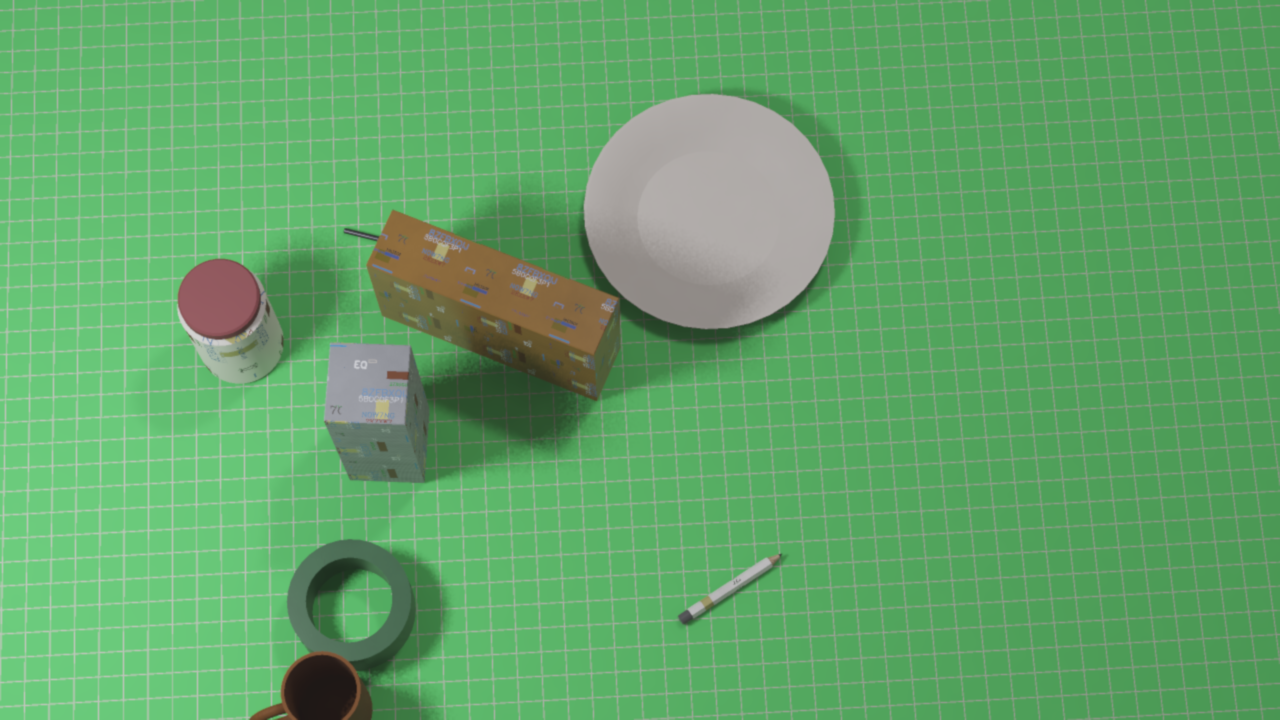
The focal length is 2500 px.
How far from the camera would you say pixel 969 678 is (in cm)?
222.4

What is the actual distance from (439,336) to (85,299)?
33.4 cm

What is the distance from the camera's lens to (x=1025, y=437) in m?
2.290

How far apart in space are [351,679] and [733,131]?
62.5 centimetres

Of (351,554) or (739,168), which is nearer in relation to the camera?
(351,554)

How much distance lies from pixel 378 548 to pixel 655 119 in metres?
0.488

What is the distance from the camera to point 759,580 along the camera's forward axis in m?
2.251

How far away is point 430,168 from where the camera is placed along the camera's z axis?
237.0cm

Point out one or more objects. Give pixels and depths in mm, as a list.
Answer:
- jar [230, 320]: 2177 mm

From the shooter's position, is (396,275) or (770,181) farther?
(770,181)

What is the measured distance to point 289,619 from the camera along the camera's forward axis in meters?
2.192

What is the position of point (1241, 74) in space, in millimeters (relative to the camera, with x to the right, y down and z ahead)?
(577, -274, 2398)

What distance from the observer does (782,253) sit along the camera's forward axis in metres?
2.336

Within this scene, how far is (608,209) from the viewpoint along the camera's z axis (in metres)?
2.342

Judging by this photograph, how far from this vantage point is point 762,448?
7.505 feet

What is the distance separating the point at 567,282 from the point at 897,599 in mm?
413

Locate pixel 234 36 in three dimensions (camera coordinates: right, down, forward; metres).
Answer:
(-0.391, -0.312, 2.411)
